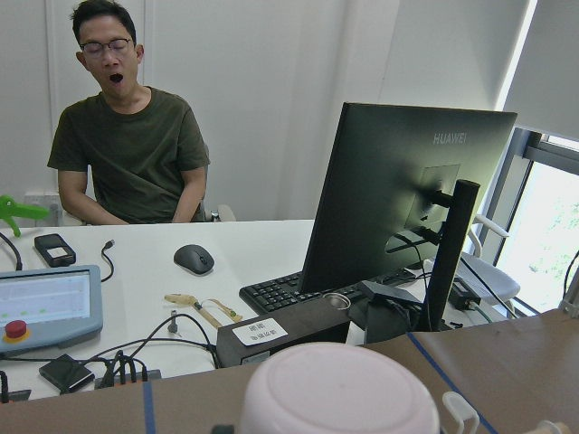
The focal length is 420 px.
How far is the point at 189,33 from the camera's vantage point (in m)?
2.133

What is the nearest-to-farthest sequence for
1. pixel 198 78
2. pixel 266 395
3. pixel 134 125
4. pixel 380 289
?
pixel 266 395
pixel 380 289
pixel 134 125
pixel 198 78

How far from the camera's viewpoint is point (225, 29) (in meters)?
2.197

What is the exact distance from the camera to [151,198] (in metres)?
1.434

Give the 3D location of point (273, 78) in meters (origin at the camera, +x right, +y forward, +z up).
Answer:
(-0.097, 2.399, 0.789)

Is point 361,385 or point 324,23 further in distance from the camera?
point 324,23

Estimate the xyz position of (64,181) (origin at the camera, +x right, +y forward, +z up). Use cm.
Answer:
(-72.2, 133.6, 11.0)

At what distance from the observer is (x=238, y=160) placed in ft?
8.259

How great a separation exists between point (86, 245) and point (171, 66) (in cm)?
144.0

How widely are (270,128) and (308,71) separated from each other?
398 mm

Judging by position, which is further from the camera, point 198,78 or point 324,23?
point 198,78

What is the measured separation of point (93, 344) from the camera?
0.703m

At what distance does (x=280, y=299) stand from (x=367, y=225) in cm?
27.9

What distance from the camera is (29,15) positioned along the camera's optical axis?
1.835 metres

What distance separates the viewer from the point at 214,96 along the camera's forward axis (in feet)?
7.593

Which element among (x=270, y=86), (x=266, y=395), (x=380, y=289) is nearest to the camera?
(x=266, y=395)

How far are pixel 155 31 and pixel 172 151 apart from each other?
97.4 cm

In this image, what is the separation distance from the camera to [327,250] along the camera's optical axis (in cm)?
67.1

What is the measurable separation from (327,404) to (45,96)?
2.282 metres

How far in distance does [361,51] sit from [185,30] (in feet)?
2.931

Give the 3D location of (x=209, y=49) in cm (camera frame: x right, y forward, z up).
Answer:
(-42.7, 220.2, 87.7)

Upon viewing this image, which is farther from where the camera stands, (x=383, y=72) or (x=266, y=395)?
(x=383, y=72)

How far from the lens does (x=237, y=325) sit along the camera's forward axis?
699 mm
